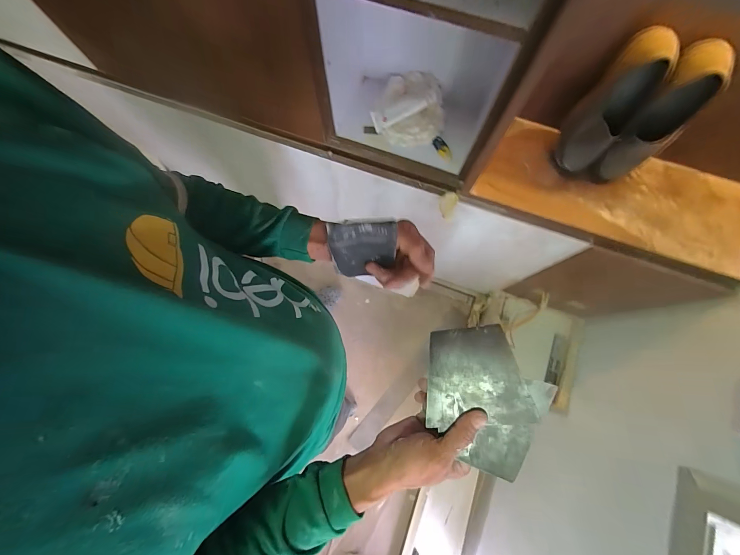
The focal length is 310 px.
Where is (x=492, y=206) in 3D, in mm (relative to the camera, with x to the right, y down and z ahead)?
(308, -177, 788)

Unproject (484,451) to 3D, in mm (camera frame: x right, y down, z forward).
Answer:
(113, 172, 309)

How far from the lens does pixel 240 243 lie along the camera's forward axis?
0.40 m

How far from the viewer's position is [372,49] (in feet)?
2.44

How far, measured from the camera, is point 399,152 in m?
0.80

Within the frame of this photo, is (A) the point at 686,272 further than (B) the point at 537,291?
No

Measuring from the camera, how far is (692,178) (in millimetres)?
772

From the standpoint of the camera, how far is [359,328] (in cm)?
144.8

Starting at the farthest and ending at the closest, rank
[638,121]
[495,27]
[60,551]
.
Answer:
[638,121] > [495,27] > [60,551]

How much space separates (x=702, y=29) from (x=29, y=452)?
96.4 centimetres

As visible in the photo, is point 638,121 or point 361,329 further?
point 361,329

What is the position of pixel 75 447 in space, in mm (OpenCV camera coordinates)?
(-149, 86, 158)

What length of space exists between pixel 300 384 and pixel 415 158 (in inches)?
25.33

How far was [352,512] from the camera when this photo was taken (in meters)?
0.32

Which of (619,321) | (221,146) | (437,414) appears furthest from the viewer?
(619,321)

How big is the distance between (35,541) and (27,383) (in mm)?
69

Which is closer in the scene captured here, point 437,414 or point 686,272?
point 437,414

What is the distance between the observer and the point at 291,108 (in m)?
0.74

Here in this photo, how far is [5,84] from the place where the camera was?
0.18 meters

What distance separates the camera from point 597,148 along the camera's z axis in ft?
2.24

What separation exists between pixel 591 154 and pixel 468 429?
0.71 m

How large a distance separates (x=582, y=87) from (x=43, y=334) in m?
0.96

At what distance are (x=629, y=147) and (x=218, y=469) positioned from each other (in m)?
0.89
